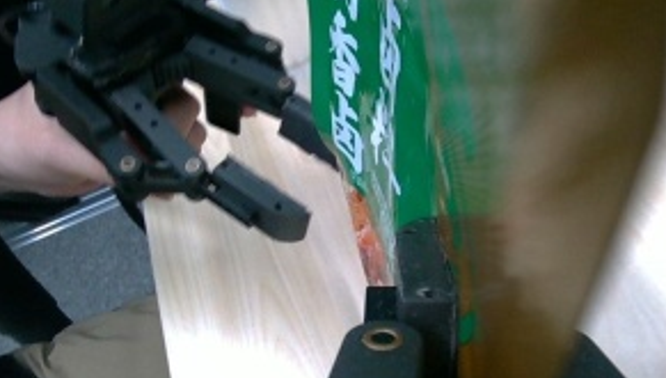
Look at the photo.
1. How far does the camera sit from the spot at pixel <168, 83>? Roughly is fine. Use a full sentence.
The picture puts the spot at pixel <168, 83> at a depth of 24 cm.
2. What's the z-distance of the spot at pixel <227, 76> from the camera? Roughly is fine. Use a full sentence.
The range from the camera to the spot at pixel <227, 76> is 23 cm.
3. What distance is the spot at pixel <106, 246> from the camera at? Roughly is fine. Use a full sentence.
The distance between the camera and the spot at pixel <106, 246> comes out to 126 cm.
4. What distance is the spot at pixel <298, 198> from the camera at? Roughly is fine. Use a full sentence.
The spot at pixel <298, 198> lies at roughly 36 cm from the camera.
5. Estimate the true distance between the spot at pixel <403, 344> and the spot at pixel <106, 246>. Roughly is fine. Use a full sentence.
The Euclidean distance from the spot at pixel <403, 344> to the spot at pixel <106, 246> measures 132 cm.
